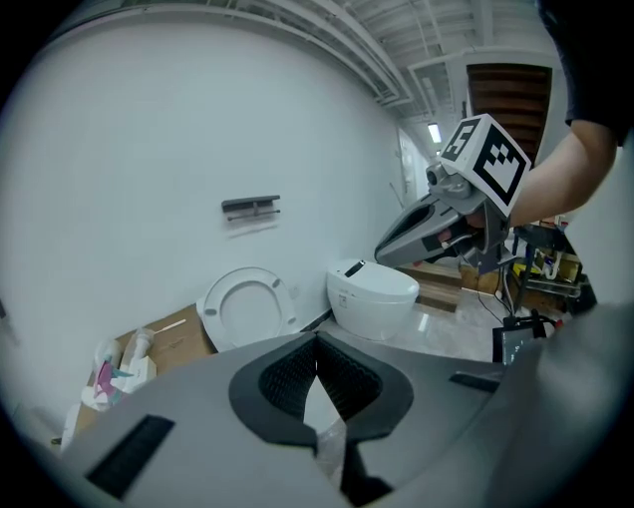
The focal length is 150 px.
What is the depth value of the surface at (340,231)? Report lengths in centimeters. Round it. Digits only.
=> 132
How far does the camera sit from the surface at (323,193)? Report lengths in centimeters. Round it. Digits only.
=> 113
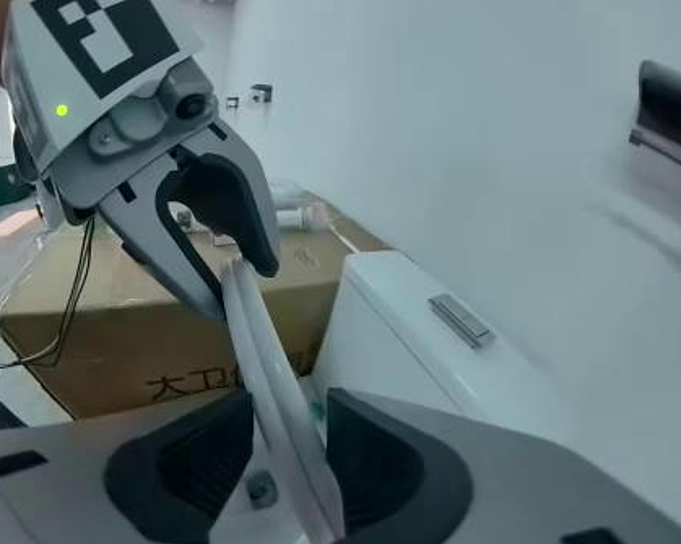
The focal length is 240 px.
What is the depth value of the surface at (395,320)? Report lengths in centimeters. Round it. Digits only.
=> 30
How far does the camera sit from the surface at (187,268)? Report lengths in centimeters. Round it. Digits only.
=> 11
